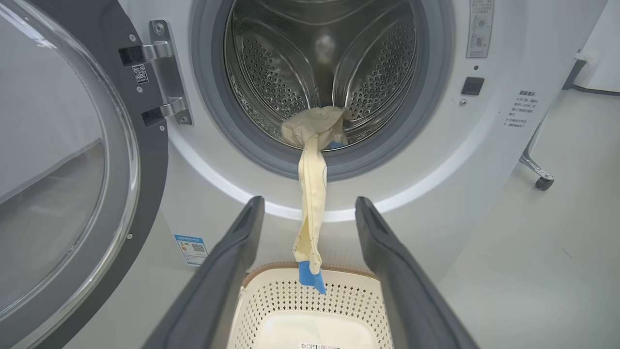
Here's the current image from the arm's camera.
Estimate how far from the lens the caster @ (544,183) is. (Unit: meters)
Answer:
0.878
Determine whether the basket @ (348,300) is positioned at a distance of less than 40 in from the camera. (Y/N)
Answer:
Y
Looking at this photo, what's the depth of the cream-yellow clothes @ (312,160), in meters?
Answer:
0.378
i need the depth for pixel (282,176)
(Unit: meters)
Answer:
0.404
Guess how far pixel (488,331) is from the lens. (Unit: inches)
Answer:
18.6
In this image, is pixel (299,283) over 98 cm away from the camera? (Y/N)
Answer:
N
